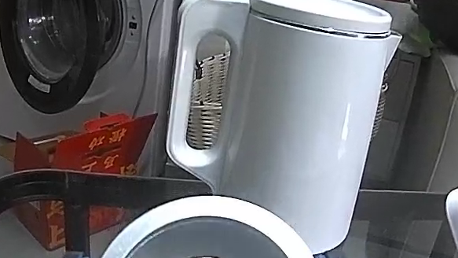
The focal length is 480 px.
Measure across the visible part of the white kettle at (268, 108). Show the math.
True size ~ 18.1 cm
Opposite edges: (173, 83), (371, 136)
Size in the image = sqrt((371 - 173)**2 + (136 - 83)**2) = 205 px
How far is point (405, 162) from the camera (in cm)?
112.9
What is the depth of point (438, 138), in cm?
84.9
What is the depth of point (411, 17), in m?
1.125
